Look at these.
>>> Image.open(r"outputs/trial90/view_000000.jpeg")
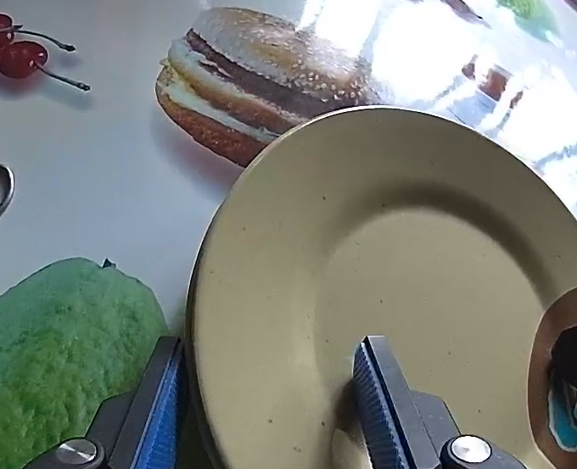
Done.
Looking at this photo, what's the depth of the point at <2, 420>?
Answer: Approx. 110mm
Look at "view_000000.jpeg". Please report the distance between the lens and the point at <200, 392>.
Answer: Approx. 104mm
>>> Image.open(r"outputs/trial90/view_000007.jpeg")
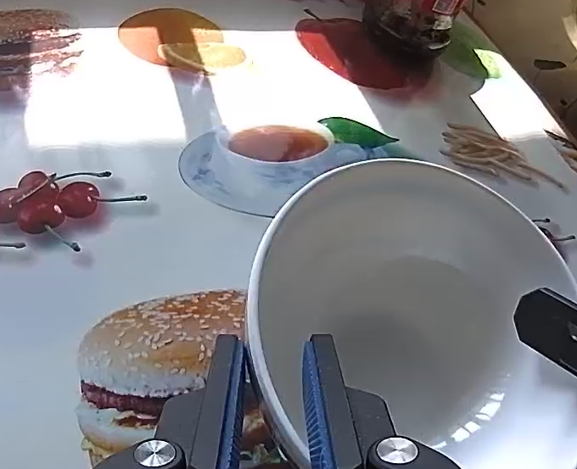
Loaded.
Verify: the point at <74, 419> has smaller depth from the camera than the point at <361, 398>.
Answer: No
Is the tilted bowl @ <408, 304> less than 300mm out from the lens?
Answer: Yes
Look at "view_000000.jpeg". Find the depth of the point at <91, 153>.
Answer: Approx. 151mm
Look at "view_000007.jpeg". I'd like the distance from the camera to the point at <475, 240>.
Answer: Approx. 167mm
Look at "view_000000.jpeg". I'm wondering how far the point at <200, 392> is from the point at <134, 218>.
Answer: Approx. 64mm
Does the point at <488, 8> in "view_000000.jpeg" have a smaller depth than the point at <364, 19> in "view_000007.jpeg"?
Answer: Yes
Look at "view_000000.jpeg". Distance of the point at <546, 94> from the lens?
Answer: Approx. 269mm
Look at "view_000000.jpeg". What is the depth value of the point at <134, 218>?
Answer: Approx. 148mm
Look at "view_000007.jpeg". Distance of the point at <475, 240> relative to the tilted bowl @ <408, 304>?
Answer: Approx. 31mm
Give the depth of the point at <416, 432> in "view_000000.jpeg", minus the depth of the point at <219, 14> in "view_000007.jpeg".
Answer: -227mm
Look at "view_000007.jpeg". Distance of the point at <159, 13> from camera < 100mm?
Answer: No
